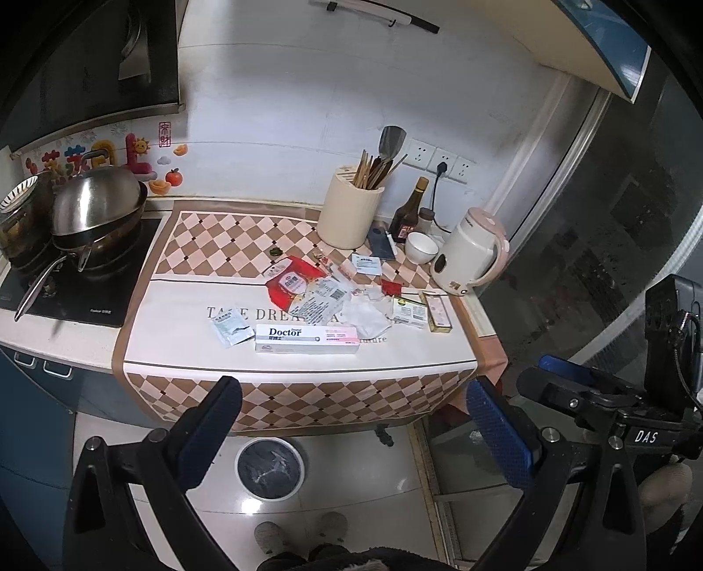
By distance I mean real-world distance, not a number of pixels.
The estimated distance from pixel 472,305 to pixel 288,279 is 583 millimetres.
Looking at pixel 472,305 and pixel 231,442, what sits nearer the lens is pixel 472,305.
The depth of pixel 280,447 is 906 millimetres.
